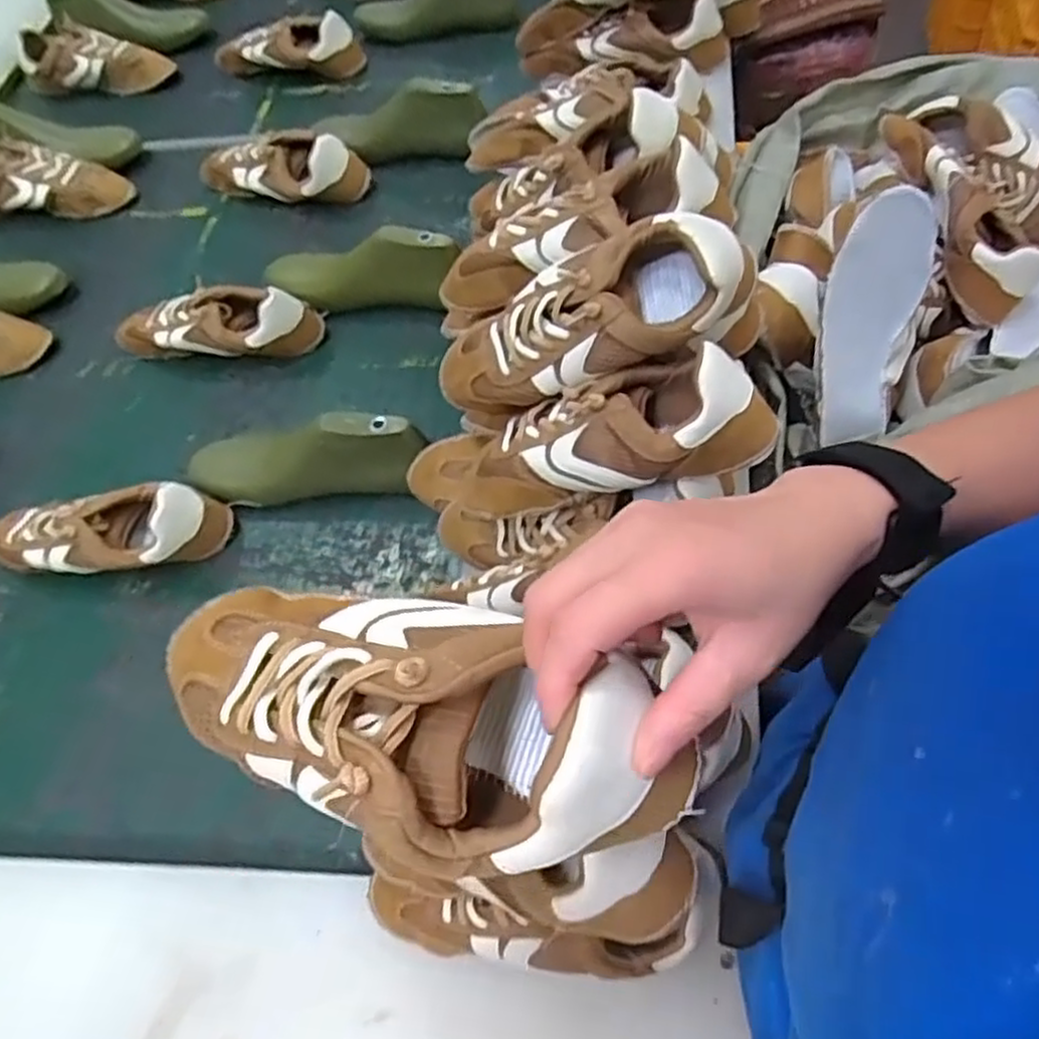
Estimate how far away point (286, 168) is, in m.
0.922
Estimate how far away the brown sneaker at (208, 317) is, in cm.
82.5
